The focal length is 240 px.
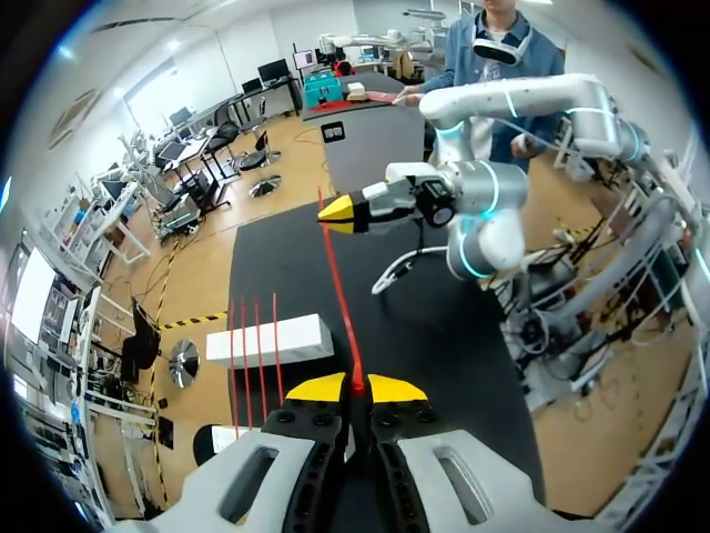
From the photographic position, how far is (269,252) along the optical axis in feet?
2.302

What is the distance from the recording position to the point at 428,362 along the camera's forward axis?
1.566ft

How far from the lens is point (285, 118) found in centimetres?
356.5

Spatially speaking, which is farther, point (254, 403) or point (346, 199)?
point (254, 403)

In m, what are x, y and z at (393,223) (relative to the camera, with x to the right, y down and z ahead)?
(0.048, -0.074, 0.333)

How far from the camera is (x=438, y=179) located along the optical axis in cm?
31.4

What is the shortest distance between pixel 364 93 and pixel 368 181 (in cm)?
76.1

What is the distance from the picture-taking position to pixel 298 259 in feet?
2.201

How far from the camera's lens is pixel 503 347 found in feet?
1.526

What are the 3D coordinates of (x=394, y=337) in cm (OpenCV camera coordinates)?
(7.8, 14.2, 51.9)

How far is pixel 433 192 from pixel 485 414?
460 mm

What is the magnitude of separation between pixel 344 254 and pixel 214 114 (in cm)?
267.4

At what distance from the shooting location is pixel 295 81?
3024 mm

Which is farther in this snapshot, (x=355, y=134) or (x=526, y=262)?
(x=355, y=134)

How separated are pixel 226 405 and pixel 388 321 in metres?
1.320

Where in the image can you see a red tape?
(341, 293)

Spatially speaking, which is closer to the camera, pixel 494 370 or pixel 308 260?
pixel 494 370

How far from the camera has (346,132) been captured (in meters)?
1.483
